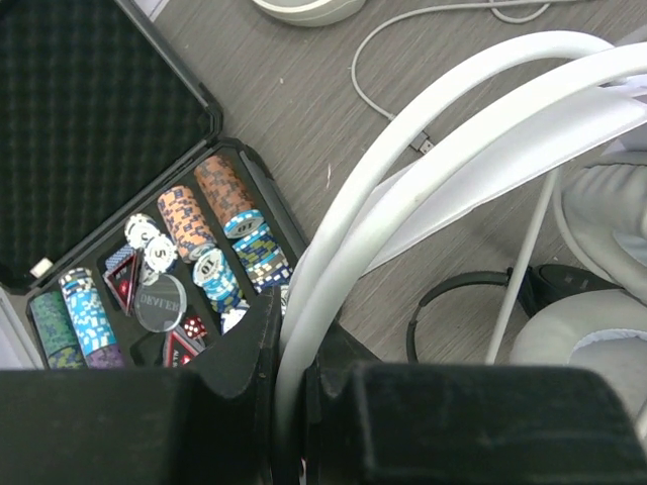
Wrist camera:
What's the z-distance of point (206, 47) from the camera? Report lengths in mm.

512

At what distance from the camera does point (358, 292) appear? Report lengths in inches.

16.5

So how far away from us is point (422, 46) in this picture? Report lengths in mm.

425

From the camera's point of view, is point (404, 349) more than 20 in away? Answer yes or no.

No.

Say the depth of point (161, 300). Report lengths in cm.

41.9

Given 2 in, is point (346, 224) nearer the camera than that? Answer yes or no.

No.

